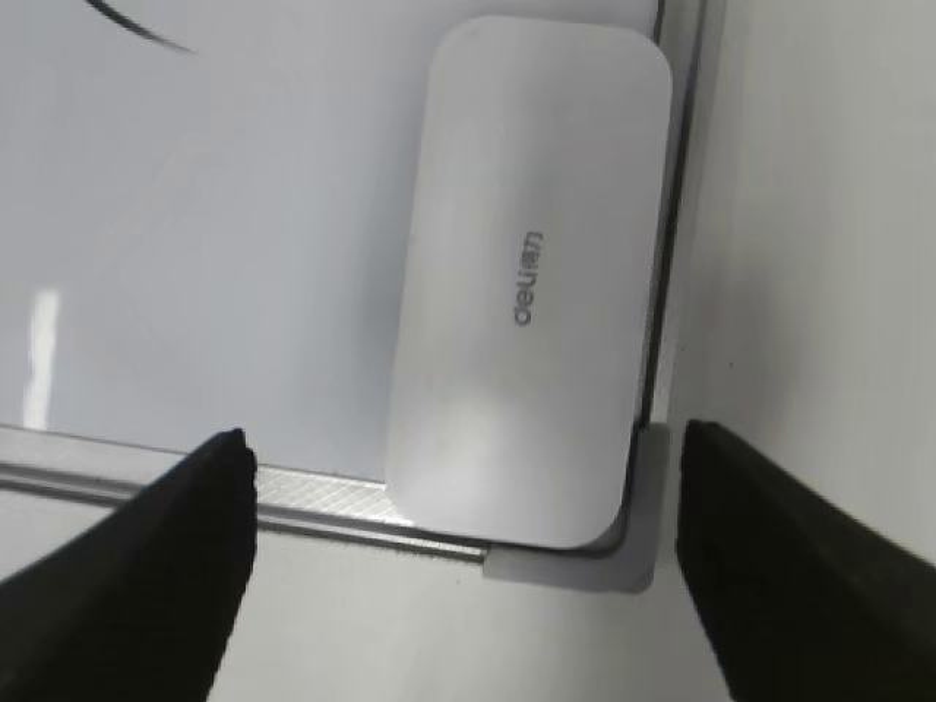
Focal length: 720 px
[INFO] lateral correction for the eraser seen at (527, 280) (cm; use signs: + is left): -2
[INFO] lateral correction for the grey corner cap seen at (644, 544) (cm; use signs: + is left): -5
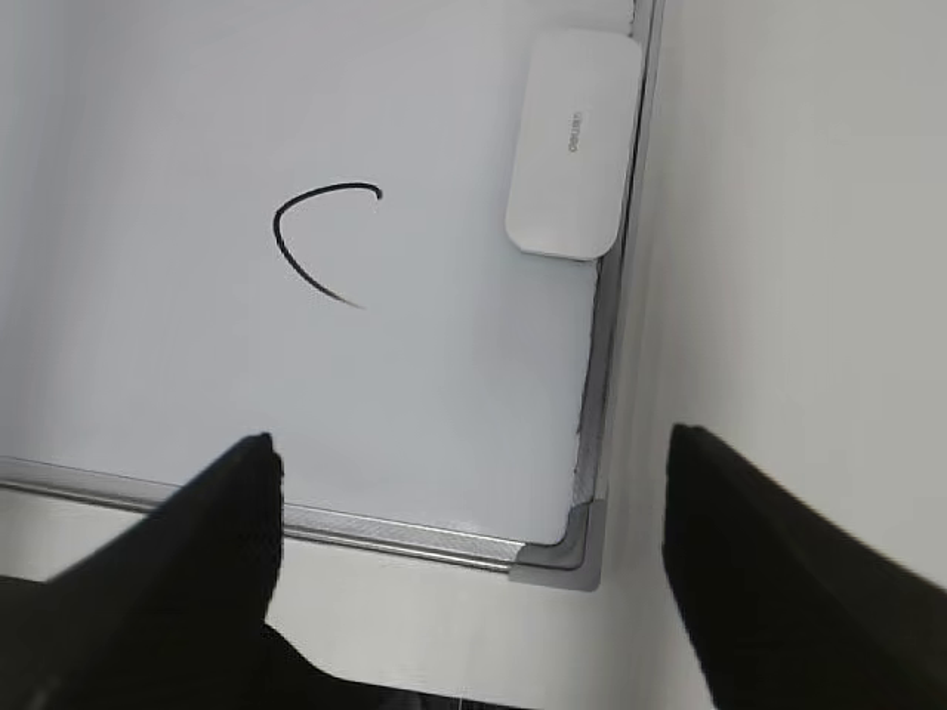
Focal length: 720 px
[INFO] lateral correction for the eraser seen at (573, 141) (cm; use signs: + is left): -7
